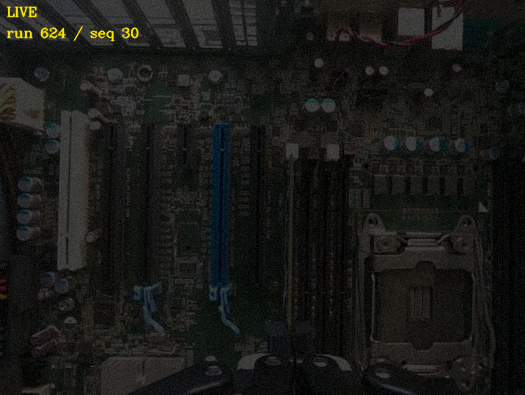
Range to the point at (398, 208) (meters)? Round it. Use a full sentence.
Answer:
The point at (398, 208) sits 0.21 metres from the camera.
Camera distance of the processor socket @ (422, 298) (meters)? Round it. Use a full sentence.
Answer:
The camera is separated from the processor socket @ (422, 298) by 0.21 metres.
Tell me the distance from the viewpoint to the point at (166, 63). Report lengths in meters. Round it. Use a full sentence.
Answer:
The point at (166, 63) has a depth from the camera of 0.21 metres.
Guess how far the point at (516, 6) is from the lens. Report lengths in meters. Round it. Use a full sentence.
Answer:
In this image, the depth of the point at (516, 6) is roughly 0.19 metres.
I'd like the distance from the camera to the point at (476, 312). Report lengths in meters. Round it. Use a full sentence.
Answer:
Relative to the camera, the point at (476, 312) sits at a depth of 0.21 metres.
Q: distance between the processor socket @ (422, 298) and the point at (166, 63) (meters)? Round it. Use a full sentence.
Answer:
The actual distance between the processor socket @ (422, 298) and the point at (166, 63) is close to 0.20 metres.
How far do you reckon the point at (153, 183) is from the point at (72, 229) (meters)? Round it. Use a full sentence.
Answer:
Taking depth into account, the point at (153, 183) and the point at (72, 229) are 0.05 metres apart.
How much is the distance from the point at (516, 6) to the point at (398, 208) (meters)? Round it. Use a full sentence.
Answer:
Going straight from the point at (516, 6) to the point at (398, 208) covers 0.12 metres.
